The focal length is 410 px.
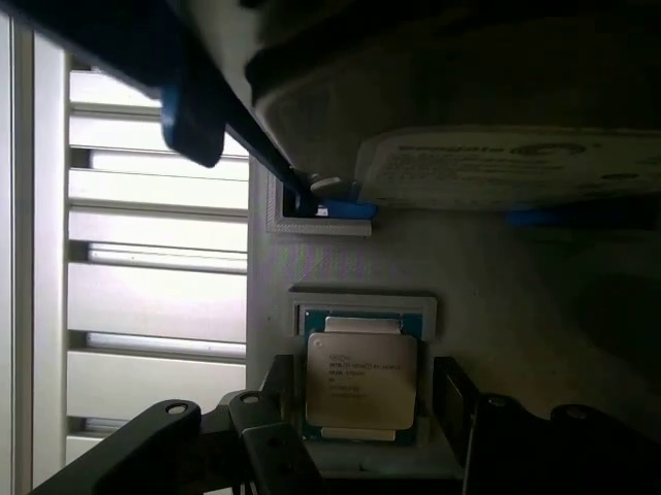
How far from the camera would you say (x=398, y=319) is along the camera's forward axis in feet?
0.511

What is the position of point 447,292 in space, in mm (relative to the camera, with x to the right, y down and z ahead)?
(48, 16, 164)

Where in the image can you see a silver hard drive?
(506, 170)

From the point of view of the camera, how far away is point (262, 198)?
165mm

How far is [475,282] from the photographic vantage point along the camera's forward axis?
6.44 inches

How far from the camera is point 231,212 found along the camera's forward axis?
171mm

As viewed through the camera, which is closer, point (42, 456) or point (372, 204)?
point (372, 204)

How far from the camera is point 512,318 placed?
0.539ft

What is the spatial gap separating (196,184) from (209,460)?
0.112m

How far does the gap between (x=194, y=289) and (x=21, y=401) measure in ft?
0.317

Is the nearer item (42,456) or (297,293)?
(297,293)

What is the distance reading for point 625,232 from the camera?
6.28 inches

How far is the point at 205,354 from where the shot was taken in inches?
6.99

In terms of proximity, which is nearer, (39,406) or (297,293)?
(297,293)

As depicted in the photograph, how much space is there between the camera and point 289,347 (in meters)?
0.168

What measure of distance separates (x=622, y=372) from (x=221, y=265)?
0.172 m

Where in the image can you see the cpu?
[362, 381]

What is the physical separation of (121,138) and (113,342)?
0.090 meters

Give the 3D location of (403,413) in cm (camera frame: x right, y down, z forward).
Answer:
(2.8, 6.1, 15.5)
